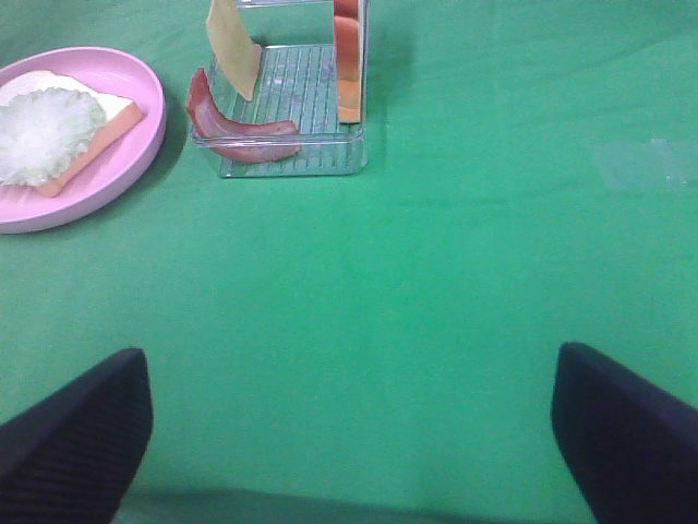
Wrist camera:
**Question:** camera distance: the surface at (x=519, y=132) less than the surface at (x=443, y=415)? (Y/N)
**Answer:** N

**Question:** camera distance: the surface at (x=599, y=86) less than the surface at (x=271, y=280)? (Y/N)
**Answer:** N

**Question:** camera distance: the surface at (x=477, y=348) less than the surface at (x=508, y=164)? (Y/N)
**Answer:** Y

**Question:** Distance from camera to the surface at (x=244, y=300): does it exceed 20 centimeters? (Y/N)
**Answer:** Y

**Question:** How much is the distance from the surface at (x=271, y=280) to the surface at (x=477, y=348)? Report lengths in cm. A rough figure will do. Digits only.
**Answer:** 15

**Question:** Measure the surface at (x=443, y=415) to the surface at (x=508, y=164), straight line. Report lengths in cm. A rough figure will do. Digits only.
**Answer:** 20

